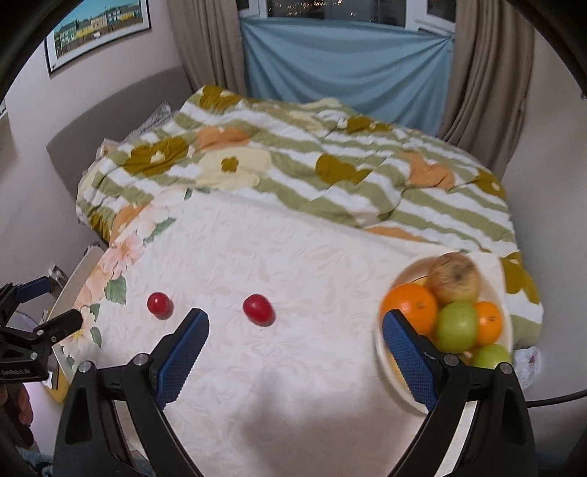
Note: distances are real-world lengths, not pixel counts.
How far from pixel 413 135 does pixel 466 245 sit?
71.0 cm

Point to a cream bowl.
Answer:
(381, 341)

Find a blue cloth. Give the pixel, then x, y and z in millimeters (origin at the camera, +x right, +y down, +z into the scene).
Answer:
[344,70], at (307, -1089, 1010)

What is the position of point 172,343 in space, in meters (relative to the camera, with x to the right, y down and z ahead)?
(-0.049, 0.038, 0.077)

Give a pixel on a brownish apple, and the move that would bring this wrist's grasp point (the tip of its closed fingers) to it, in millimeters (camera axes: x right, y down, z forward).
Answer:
(455, 277), offset (171, -8, 65)

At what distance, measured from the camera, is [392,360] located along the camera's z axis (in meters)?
0.203

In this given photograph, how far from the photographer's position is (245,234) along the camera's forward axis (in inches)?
12.78

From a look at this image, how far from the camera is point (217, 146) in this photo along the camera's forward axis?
799mm

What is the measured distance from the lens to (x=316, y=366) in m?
0.214

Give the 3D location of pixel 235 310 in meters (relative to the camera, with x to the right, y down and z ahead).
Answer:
(-0.069, 0.070, 0.256)

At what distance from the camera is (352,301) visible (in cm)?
25.5

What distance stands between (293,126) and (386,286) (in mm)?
793

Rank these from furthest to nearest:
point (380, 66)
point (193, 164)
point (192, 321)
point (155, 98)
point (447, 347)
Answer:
point (155, 98), point (380, 66), point (193, 164), point (447, 347), point (192, 321)

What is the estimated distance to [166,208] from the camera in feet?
1.230

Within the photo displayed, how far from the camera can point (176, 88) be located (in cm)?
110.8

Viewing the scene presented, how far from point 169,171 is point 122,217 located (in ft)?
0.938

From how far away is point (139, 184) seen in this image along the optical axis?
750 millimetres

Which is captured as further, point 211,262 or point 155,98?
point 155,98

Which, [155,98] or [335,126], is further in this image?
[155,98]

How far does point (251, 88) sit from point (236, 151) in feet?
3.248

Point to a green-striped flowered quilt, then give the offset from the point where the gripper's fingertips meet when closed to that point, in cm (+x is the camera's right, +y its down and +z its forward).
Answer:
(293, 158), offset (-0.1, -34.8, 58.7)
